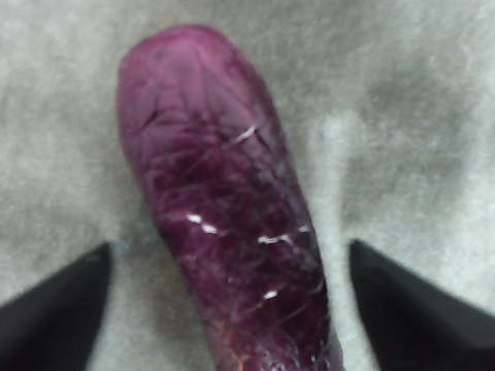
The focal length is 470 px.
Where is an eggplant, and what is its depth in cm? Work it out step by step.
Position in the image: (203, 137)
Endpoints: (169, 249), (303, 200)
Size in pixels = √((303 - 169)² + (249 - 200)²) = 143 px
Actual size ≈ 3.4 cm
Distance from the camera = focal length × actual size / size in pixels = 470 × 3.4 / 143 = 11.2 cm
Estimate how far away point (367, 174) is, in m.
0.15
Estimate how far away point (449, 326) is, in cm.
8.5
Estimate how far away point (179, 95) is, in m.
0.10
